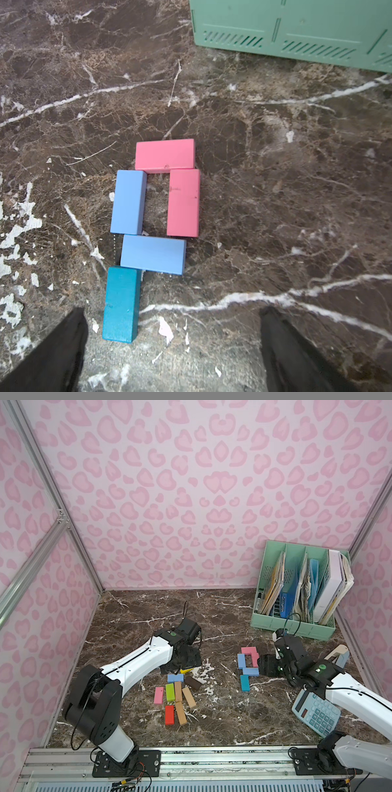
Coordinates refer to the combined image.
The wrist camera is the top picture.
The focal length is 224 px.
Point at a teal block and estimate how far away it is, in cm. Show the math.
Pixel: (121, 303)
Endpoints: (106, 303), (139, 306)
Size in pixels = √((139 - 106)² + (306 - 303)²) = 33 px
Physical size ≈ 3.2 cm
Distance = focal length × physical size / size in pixels = 224 × 3.2 / 33 = 21.7 cm
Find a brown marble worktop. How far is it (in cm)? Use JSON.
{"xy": [303, 166], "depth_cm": 21.0}
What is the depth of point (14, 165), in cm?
28.0
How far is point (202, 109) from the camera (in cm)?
24.1
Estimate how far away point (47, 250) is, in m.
0.250
